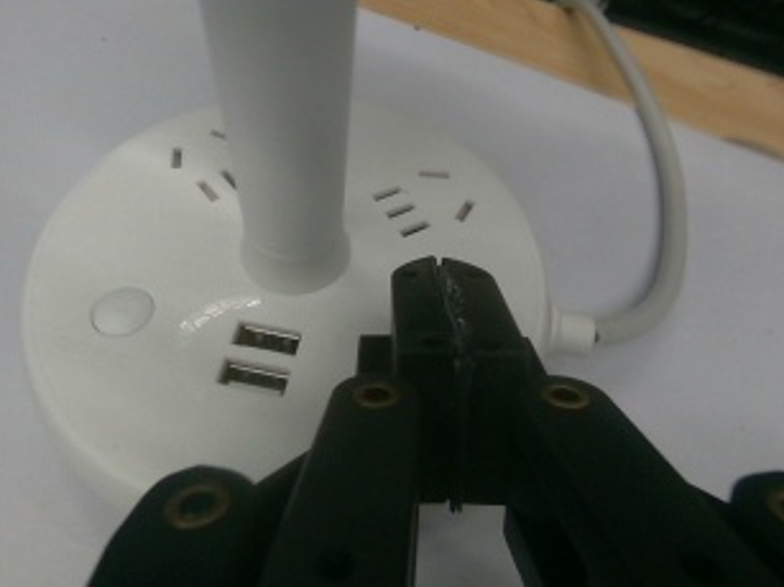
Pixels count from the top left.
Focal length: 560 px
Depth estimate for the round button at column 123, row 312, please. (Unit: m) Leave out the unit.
0.114
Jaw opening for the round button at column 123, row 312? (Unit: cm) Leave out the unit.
1.2
